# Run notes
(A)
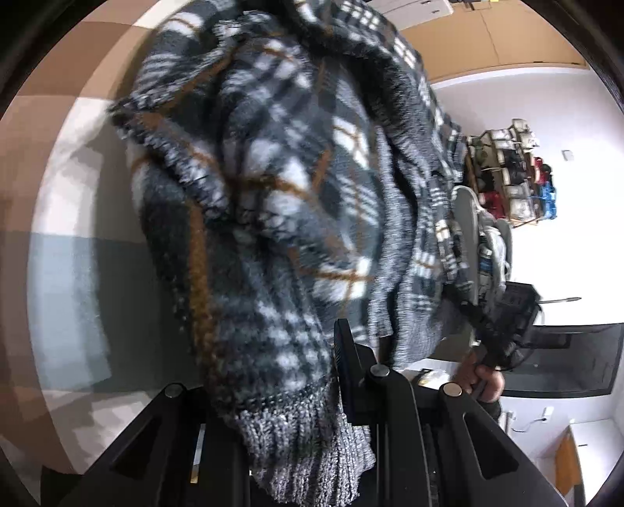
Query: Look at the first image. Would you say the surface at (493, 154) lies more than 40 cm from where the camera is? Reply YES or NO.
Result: YES.
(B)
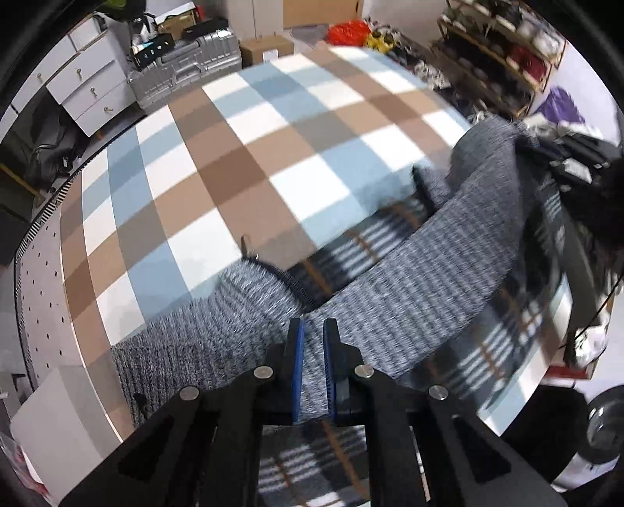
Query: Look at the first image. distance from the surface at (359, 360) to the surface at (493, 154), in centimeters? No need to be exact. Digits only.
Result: 169
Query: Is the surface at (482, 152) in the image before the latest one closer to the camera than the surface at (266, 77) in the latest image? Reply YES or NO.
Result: NO.
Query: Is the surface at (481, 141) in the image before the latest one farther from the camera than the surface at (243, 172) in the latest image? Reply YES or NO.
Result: YES.
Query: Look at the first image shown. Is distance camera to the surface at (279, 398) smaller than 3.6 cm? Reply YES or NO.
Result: NO.
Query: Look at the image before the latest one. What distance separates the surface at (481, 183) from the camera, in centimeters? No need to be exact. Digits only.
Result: 117
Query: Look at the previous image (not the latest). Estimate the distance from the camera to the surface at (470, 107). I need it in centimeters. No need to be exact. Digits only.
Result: 131
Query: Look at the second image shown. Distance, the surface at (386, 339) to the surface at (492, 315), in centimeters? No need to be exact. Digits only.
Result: 13
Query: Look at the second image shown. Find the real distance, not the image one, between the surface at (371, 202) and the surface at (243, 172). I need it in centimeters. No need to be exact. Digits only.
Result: 13
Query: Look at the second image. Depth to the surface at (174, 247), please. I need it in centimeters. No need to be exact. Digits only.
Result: 20
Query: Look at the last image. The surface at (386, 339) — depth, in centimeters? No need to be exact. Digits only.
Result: 13
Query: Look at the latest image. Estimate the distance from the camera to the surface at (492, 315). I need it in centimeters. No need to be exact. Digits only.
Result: 17
